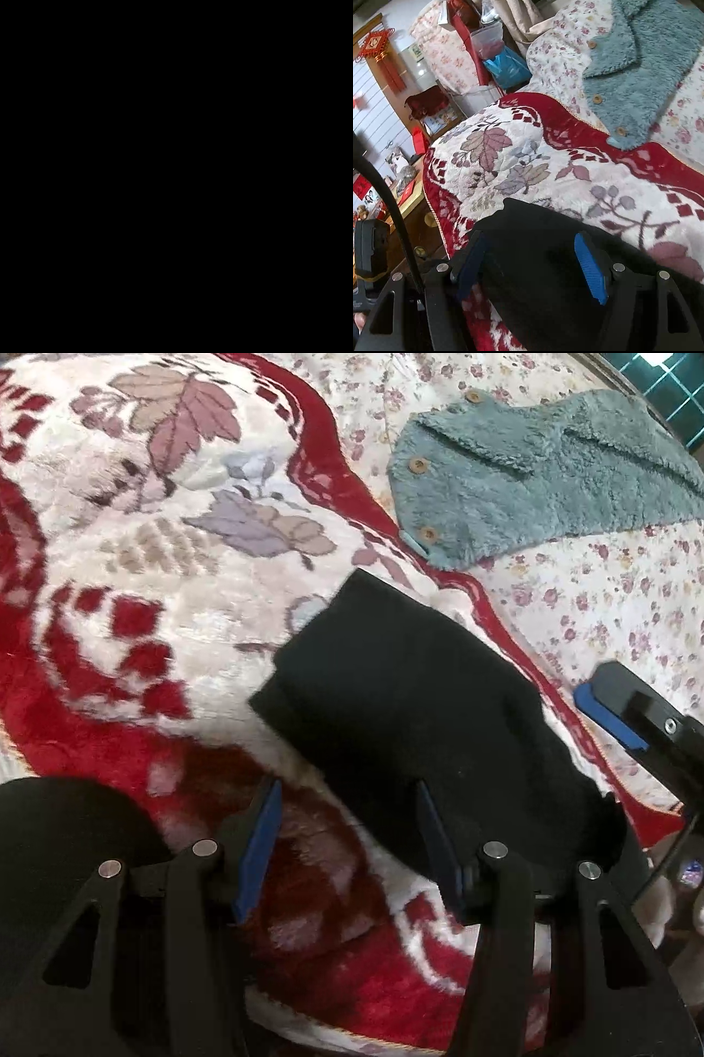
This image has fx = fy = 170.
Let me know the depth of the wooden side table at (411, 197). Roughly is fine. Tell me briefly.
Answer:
The depth of the wooden side table at (411, 197) is 59 centimeters.
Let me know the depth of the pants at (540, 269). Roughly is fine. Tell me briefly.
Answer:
The depth of the pants at (540, 269) is 15 centimeters.
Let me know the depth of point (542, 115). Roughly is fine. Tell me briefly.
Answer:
The depth of point (542, 115) is 49 centimeters.
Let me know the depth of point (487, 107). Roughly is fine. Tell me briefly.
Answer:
The depth of point (487, 107) is 65 centimeters.
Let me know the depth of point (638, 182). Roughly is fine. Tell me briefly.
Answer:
The depth of point (638, 182) is 24 centimeters.
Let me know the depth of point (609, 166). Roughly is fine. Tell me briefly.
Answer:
The depth of point (609, 166) is 30 centimeters.
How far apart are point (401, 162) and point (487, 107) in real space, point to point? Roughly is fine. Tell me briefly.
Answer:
distance from point (401, 162) to point (487, 107) is roughly 148 centimeters
